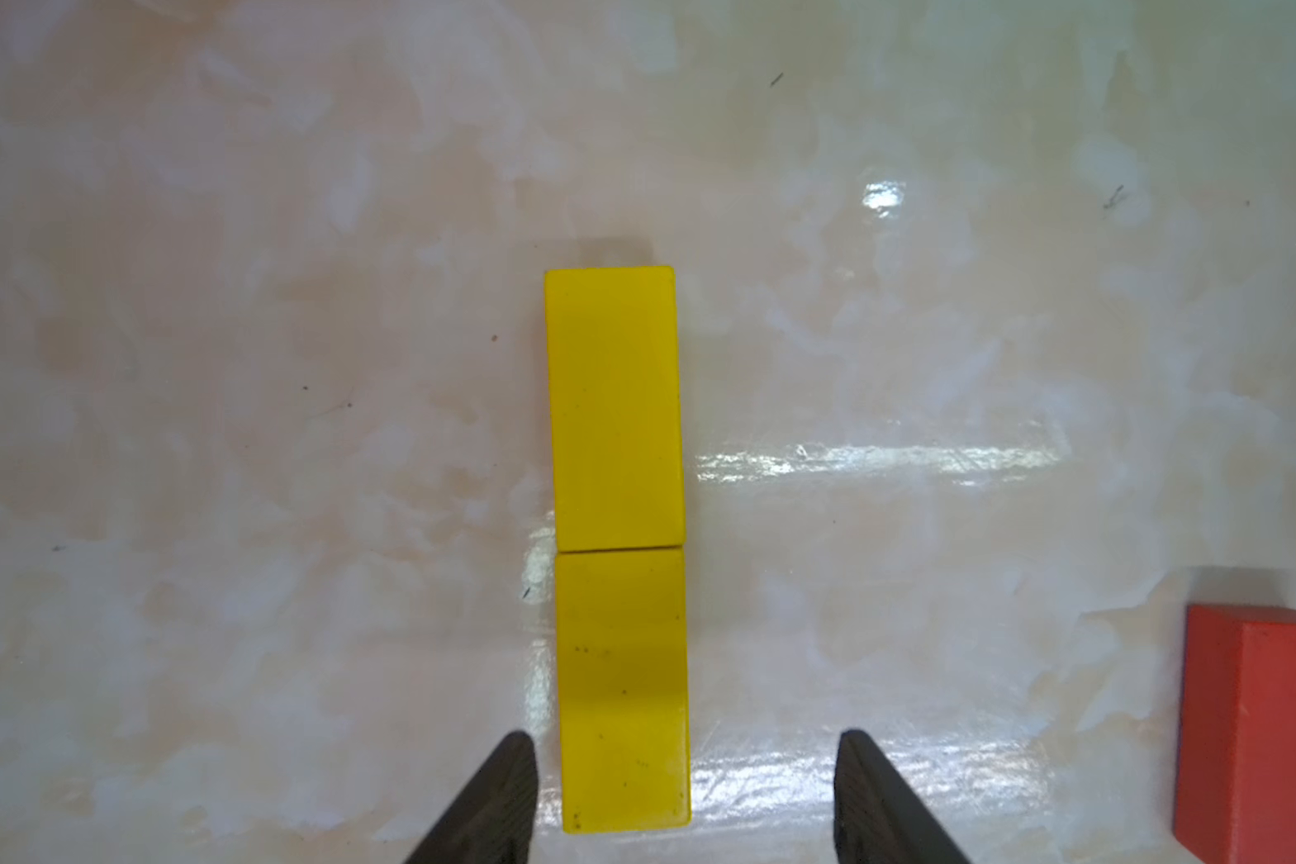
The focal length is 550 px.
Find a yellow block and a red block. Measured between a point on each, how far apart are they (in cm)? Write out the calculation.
Yellow block: pixel (624, 686), depth ≈ 12.7 cm
Red block: pixel (1263, 747), depth ≈ 13.3 cm
Gap in the image plane ≈ 15.4 cm
Depth gap = 13.3 - 12.7 = 0.6 cm
Total distance = sqrt(gap in the image plane^2 + depth gap^2) = sqrt(15.4^2 + 0.6^2) = 15.4 cm
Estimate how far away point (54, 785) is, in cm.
13.5
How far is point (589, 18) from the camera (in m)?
0.14
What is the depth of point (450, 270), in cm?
13.9
